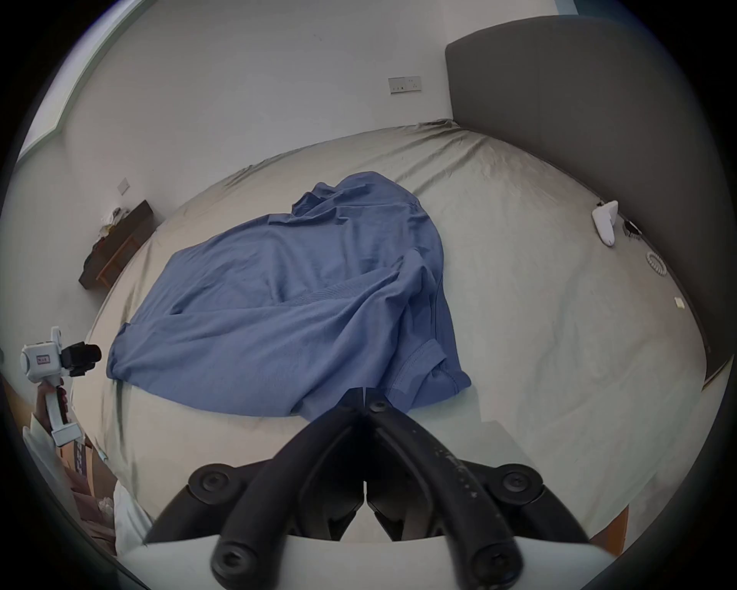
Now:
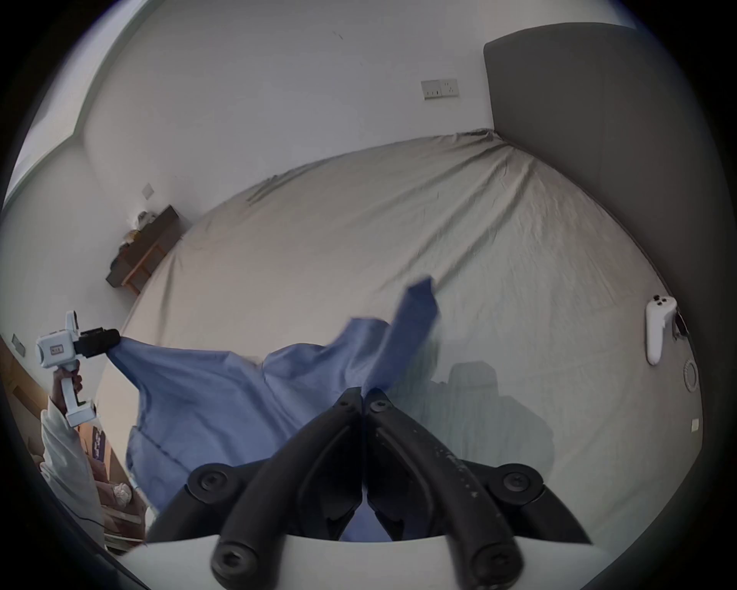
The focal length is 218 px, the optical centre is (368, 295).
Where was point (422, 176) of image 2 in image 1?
[388, 148]
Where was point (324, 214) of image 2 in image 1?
[304, 178]
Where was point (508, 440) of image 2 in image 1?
[493, 280]
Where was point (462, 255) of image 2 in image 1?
[424, 184]
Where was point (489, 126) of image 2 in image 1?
[449, 116]
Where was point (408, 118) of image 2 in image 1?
[375, 111]
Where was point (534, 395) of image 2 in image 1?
[503, 251]
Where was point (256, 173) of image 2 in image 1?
[232, 164]
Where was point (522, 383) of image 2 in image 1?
[490, 245]
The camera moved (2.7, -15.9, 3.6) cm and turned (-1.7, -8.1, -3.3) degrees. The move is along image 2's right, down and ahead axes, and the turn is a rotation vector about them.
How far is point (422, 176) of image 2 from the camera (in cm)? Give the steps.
Match in image 1: (388, 148)
Lens distortion: too large to triangulate
Depth ≈ 55.7 cm
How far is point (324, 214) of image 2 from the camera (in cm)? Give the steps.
Match in image 1: (304, 178)
Lens distortion: too large to triangulate
Depth ≈ 54.7 cm
